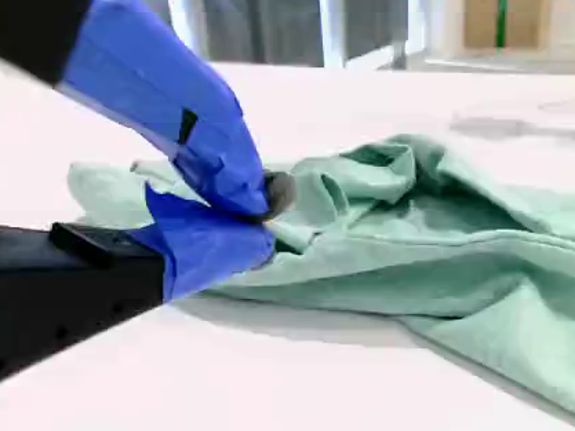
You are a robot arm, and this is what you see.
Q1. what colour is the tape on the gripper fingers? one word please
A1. blue

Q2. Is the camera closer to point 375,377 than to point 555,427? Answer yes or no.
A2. No

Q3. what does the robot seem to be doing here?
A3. grasping a piece of cloth

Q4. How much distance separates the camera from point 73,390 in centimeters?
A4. Roughly 18.8 centimetres

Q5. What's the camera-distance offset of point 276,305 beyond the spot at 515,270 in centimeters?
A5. Roughly 3.0 centimetres

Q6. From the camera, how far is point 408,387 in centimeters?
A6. Roughly 17.2 centimetres

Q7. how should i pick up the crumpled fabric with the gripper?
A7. pinch a raised fold or edge firmly and lift slowly so it doesn't slip out.

